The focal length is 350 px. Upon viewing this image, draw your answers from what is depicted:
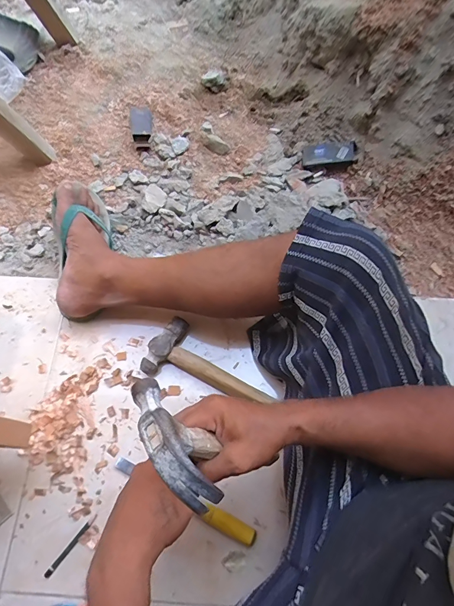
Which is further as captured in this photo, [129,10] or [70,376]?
[129,10]

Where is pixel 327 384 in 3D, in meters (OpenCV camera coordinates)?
(0.136, 0.111, 0.475)

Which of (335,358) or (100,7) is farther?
(100,7)

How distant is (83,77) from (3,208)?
430 millimetres

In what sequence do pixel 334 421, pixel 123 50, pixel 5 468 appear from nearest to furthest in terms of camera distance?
pixel 334 421, pixel 5 468, pixel 123 50

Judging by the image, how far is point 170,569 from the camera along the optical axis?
0.53 metres

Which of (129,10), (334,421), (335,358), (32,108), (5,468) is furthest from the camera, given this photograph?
(129,10)

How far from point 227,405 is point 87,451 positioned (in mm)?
335

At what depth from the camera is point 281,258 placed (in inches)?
20.11

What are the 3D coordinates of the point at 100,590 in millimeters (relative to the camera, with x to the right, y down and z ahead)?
(-106, 242, 296)

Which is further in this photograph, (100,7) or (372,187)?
(100,7)

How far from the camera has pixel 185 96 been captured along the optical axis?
89.4 centimetres

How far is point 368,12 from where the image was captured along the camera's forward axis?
673 millimetres

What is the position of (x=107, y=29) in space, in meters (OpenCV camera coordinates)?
(-0.347, -0.795, 1.025)

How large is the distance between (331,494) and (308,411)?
0.13 m

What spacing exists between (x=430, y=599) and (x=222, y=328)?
1.480 feet

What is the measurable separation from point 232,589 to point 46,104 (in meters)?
1.09

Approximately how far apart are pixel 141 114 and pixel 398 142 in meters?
0.58

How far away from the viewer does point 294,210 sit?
0.67 meters

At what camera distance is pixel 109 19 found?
1.05m

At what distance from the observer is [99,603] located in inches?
11.47

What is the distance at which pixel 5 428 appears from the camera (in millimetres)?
450

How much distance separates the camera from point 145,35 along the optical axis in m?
1.01
